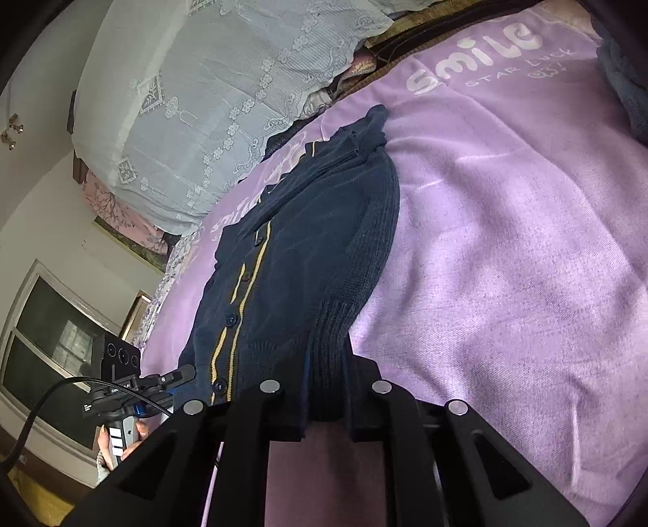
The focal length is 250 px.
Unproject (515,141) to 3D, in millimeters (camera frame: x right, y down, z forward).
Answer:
(127, -90, 112)

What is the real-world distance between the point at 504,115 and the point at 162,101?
1029mm

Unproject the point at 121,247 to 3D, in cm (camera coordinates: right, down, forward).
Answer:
(-166.2, -22.4, 152.0)

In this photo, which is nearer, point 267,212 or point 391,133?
point 391,133

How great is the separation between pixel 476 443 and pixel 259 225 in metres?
0.350

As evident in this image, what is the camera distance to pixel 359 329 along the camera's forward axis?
0.435ft

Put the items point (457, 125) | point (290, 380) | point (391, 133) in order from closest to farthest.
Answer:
point (290, 380)
point (457, 125)
point (391, 133)

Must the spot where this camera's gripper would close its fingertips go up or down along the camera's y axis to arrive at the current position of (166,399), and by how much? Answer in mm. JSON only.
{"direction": "down", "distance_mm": 128}

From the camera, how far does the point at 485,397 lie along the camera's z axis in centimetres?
7.0

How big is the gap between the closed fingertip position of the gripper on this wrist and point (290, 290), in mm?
68

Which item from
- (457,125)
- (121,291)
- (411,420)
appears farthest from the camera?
(121,291)

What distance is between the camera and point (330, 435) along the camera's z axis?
10.5 cm

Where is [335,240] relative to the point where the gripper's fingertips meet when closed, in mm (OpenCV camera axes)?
(6, -62, 53)

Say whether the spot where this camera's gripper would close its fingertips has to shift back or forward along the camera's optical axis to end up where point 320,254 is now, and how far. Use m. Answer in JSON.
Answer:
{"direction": "forward", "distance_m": 0.056}

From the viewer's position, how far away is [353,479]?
0.273ft

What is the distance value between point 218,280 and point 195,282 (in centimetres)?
18.8

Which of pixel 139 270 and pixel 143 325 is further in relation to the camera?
pixel 139 270

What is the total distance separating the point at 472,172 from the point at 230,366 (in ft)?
0.738

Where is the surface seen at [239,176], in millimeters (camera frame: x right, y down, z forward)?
(-337, -385, 882)

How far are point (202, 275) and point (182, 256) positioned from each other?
673 millimetres

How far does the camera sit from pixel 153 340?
58.7 cm

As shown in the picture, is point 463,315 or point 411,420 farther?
point 463,315

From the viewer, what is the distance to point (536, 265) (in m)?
0.078

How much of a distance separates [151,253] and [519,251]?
2.160 meters

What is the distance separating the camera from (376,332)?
0.124 m

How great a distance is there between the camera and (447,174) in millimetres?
145

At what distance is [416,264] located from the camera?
128 millimetres
